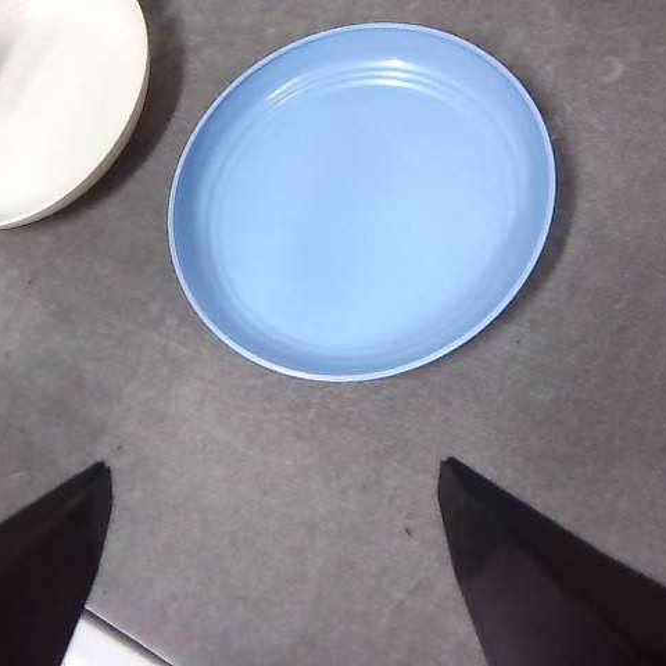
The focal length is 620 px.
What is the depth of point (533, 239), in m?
0.298
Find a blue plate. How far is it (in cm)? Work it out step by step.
Position in the image: (362, 201)
Opposite edges: (169, 202), (554, 202)
Apparent span = 554 - 169 = 385 px
True span ≈ 20.2 cm
Distance = focal length * true span / apparent span = 620 * 20.2 / 385 = 32.5 cm
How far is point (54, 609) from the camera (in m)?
0.097
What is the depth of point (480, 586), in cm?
10.3
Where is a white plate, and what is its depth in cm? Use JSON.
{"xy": [21, 111], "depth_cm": 42.7}
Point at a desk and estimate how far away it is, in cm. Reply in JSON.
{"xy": [278, 458], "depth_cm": 32.5}
